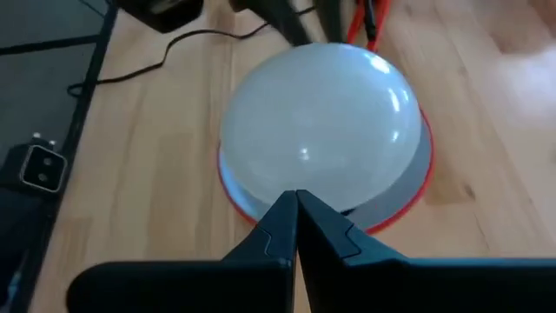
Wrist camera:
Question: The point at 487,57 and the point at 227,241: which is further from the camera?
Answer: point at 487,57

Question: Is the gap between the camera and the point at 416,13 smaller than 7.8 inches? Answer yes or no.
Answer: no

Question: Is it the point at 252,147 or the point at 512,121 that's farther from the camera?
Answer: point at 512,121

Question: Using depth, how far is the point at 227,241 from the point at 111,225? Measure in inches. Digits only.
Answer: 5.1

